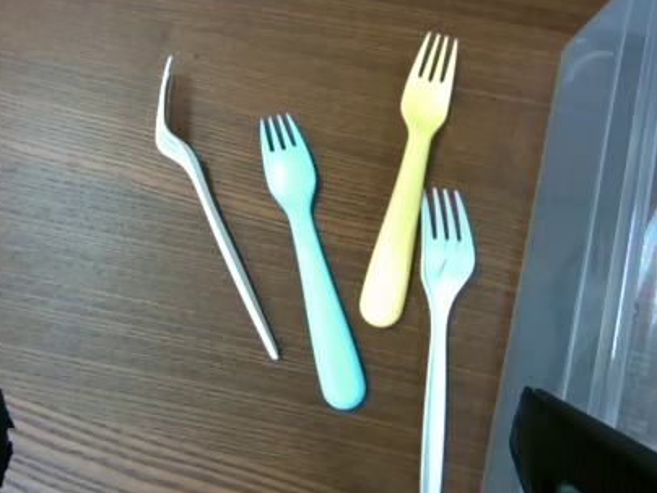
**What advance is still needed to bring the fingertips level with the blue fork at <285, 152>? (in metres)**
0.194 metres

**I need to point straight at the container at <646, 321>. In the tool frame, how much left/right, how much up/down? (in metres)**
0.198 metres to the right, then 0.089 metres down

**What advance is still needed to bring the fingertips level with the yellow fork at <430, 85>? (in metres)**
0.221 metres

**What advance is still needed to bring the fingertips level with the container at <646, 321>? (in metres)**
0.151 metres

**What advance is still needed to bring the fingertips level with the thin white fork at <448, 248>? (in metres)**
0.163 metres

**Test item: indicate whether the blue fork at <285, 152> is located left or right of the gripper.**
Right

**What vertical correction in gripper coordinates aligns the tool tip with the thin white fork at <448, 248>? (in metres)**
0.053 metres down

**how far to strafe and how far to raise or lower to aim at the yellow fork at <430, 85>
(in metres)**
0.091 metres to the right, then 0.016 metres up

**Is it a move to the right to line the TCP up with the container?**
Yep

